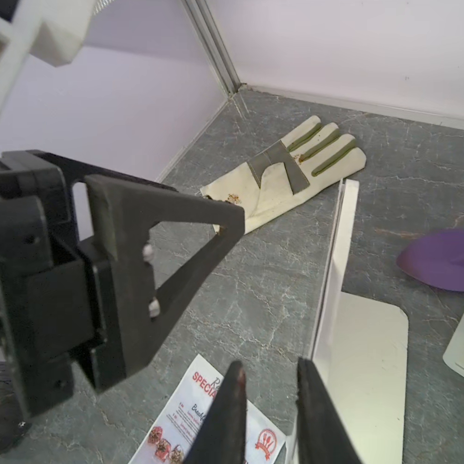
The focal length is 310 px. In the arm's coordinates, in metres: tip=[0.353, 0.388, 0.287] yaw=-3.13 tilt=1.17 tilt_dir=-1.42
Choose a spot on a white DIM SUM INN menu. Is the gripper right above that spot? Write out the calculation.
White DIM SUM INN menu: pixel (155, 461)
Where the gripper would land: (362, 446)
Error right in the image ≈ -0.221 m
Error up in the image ≈ -0.010 m
Image right, in the arm's axes = (cos(yaw), sin(yaw)) = (cos(-3.13), sin(-3.13)) = (-1.000, -0.012)
Image up, in the arm's axes = (-sin(yaw), cos(yaw)) = (0.012, -1.000)
Move = error right × image right + error up × image up = -0.221 × (-1.000, -0.012) + (-0.010) × (0.012, -1.000) = (0.221, 0.013) m
New position = tip + move = (0.353, 0.388) + (0.221, 0.013) = (0.574, 0.401) m
Distance to move = √(0.221² + 0.013²) = 0.221 m
Lined up (within 0.02 m)? 0.221 ≥ 0.02, so no
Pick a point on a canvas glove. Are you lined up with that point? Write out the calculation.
Canvas glove: pixel (313, 157)
Where the gripper would land: (362, 446)
Error right in the image ≈ -0.011 m
Error up in the image ≈ 0.350 m
Image right, in the arm's axes = (cos(yaw), sin(yaw)) = (cos(-3.13), sin(-3.13)) = (-1.000, -0.012)
Image up, in the arm's axes = (-sin(yaw), cos(yaw)) = (0.012, -1.000)
Move = error right × image right + error up × image up = -0.011 × (-1.000, -0.012) + 0.350 × (0.012, -1.000) = (0.015, -0.350) m
New position = tip + move = (0.353, 0.388) + (0.015, -0.350) = (0.368, 0.038) m
Distance to move = √(0.015² + (-0.350)²) = 0.350 m
Lined up (within 0.02 m)? 0.350 ≥ 0.02, so no
